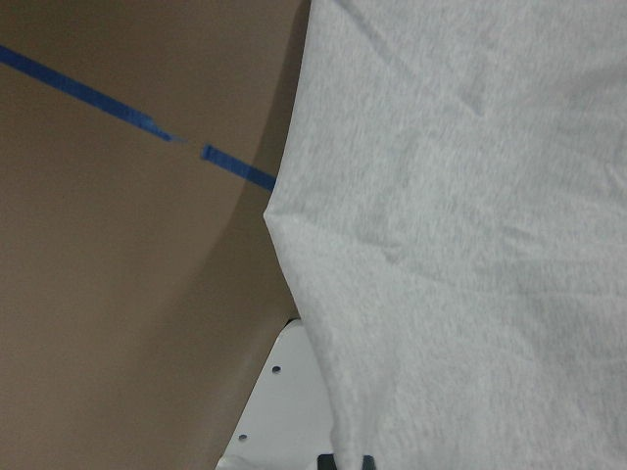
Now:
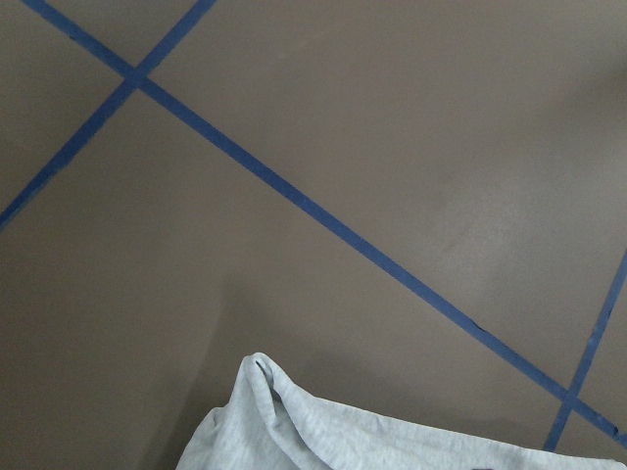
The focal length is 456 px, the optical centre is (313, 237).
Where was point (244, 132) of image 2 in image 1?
out of view
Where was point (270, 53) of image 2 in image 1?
out of view
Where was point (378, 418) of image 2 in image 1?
out of view
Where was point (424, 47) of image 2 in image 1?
out of view
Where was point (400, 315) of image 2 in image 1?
out of view
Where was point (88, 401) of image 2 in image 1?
out of view
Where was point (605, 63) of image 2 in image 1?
out of view
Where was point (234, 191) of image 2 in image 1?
out of view
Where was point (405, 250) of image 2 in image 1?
out of view
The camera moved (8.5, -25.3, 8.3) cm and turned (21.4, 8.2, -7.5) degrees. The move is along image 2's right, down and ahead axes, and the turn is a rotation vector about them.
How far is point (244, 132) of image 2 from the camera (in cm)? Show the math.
Same point in image 1: out of view, so can't triangulate
Depth ≈ 32.2 cm
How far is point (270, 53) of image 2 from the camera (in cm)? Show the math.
Same point in image 1: out of view, so can't triangulate
Depth ≈ 33.6 cm
